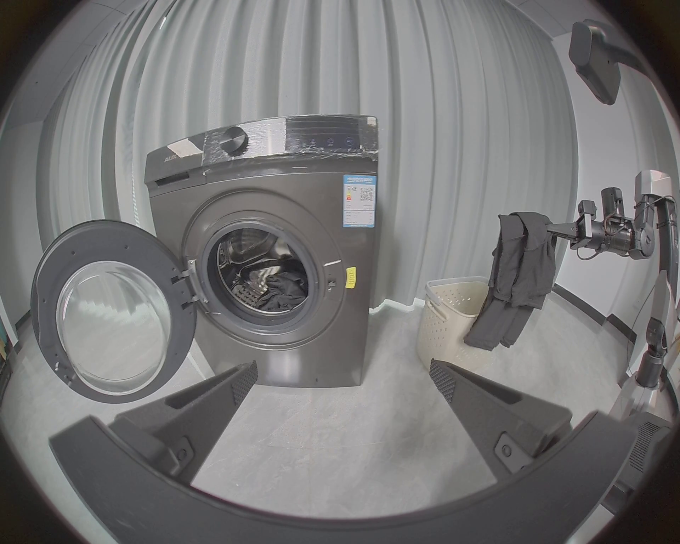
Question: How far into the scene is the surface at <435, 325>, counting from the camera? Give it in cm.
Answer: 62.4

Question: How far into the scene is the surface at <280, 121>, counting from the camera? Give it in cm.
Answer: 29.9

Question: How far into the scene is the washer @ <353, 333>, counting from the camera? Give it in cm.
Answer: 51.3

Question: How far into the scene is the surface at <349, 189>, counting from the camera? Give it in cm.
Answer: 35.9

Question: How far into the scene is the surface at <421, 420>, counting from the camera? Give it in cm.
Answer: 49.4

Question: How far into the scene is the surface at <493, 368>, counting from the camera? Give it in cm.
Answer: 63.7

